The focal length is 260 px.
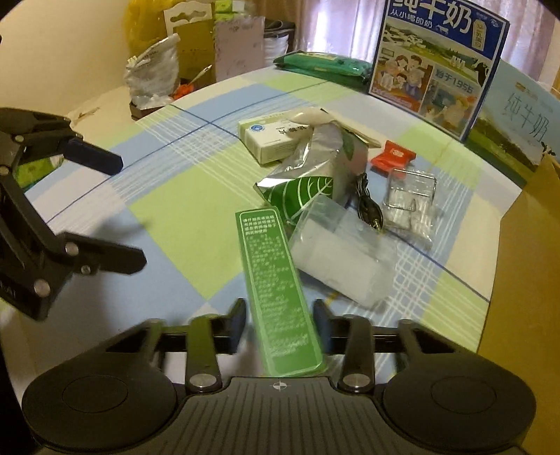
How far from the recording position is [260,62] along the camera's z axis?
1.178 m

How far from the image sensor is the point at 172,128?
0.346m

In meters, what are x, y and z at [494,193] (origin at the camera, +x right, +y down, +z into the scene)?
(0.345, -0.078, 0.309)

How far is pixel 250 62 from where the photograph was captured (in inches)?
43.76

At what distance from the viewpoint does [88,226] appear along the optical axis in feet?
0.745

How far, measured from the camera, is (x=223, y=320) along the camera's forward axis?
0.101 m

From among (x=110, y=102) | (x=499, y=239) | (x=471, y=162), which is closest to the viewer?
(x=499, y=239)

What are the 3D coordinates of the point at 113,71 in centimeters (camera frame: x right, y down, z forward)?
(-99.4, -103.2, 110.0)

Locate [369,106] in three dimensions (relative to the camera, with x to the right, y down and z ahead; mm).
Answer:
(171, -252, 423)

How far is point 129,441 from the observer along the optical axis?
32 mm

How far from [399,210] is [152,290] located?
0.804ft

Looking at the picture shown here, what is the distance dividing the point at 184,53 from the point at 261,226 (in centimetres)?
120.7

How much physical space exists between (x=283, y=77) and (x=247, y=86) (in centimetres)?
9.4

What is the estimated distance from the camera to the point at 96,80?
3.473ft

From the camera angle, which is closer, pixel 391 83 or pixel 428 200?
pixel 428 200

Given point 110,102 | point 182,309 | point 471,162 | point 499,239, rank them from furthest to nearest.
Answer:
point 110,102, point 471,162, point 499,239, point 182,309

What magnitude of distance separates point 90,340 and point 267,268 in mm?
160

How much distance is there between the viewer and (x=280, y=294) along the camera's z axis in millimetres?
135

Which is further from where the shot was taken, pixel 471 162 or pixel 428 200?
pixel 471 162

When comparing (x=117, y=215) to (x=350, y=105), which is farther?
(x=350, y=105)

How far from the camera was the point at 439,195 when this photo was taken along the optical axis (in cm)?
28.9

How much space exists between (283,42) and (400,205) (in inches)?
56.09

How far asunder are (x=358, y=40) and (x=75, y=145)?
1.514m
